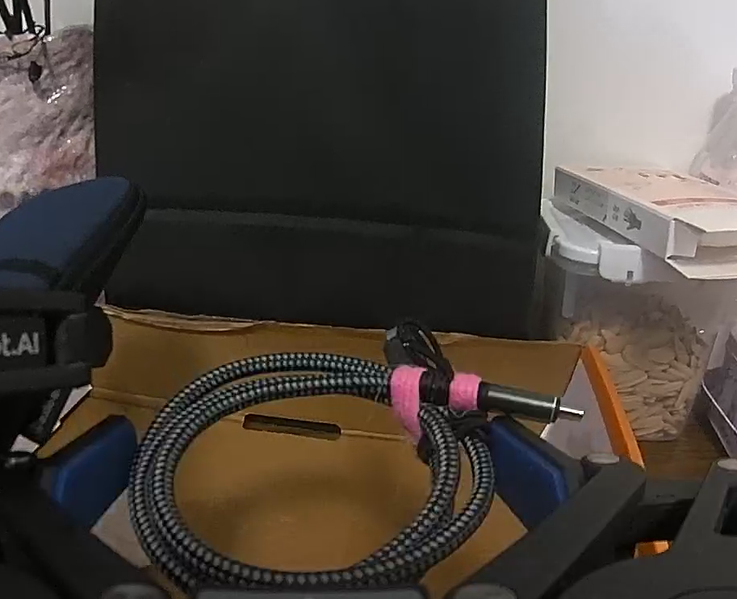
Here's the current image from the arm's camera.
[request] Is point (667, 207) more remote from the camera than point (219, 473)?
[reply] nope
[request] Tell me whether point (383, 489) is closer to the camera than point (582, 57).
[reply] yep
[request] What depth does the camera see point (485, 219) at? [inches]
[reply] 11.3 inches
[request] At what distance from the camera does point (607, 320) appear? [inches]
[reply] 12.2 inches
[request] Point (352, 105) — depth? [inches]
[reply] 11.2 inches
